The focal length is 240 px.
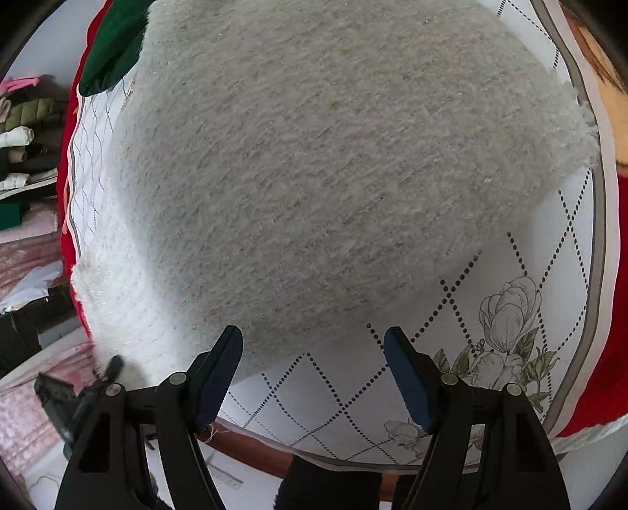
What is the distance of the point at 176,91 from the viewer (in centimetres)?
16.7

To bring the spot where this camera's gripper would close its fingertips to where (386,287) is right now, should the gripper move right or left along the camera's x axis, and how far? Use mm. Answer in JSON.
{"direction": "right", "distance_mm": 48}

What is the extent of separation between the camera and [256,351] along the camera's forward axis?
21.0 centimetres

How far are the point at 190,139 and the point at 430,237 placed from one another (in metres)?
0.217

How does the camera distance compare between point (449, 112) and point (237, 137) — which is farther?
point (237, 137)

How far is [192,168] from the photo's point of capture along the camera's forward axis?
0.184 meters

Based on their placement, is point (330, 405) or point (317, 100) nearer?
point (317, 100)

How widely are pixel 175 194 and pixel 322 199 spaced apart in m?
0.147

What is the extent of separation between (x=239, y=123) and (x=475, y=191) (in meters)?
0.182

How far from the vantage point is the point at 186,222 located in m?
0.200

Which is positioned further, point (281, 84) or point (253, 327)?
point (253, 327)

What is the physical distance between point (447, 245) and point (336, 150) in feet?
0.323

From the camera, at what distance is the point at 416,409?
2.70 inches

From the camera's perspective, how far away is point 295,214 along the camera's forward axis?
0.169 m

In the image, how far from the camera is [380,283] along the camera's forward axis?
0.163 metres

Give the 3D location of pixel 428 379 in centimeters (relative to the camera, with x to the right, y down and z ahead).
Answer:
(3.9, 4.1, 7.0)

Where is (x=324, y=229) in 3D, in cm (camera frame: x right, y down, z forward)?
(0.6, -2.3, 16.6)

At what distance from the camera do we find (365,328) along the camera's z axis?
0.173 metres

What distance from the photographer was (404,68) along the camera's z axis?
0.116 meters

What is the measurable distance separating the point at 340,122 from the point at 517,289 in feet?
0.571

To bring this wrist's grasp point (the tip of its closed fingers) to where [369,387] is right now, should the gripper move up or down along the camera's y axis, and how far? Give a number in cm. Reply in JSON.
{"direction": "down", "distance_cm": 7.0}

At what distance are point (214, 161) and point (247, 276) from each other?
102 mm

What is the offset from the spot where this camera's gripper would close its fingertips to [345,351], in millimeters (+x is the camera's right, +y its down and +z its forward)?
(23, 34, 52)

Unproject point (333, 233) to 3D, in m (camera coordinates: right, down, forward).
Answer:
(0.012, -0.020, 0.164)

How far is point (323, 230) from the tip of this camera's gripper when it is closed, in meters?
0.070
